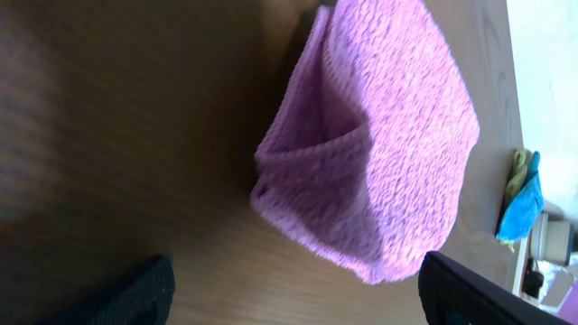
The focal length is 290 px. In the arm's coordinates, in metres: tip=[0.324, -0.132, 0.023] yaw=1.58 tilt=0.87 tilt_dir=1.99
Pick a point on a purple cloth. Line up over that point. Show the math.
Purple cloth: at (370, 140)
Where the gripper would land: (225, 236)
Gap right in the picture ≈ 0.016 m
Gap up in the picture ≈ 0.042 m
Picture right, in the arm's axes = (cos(yaw), sin(yaw)) = (cos(1.58), sin(1.58)) = (-0.009, 1.000)
Picture up, in the arm's axes = (-sin(yaw), cos(yaw)) = (-1.000, -0.009)
Move = gap right * picture right + gap up * picture up = 0.016 * (-0.009, 1.000) + 0.042 * (-1.000, -0.009) = (-0.042, 0.016) m
New position = tip + move = (0.324, -0.132) + (-0.042, 0.016) = (0.282, -0.116) m
Distance to move = sqrt((-0.042)^2 + 0.016^2) = 0.045 m
Already lined up (within 0.02 m)? 0.045 >= 0.02, so no
